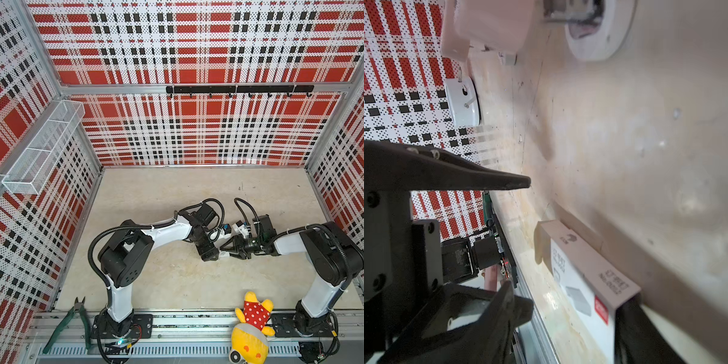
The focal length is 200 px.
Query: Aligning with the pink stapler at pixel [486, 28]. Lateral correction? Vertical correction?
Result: left: 1.7cm; up: 9.6cm
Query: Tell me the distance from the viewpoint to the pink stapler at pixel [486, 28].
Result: approx. 4.9cm
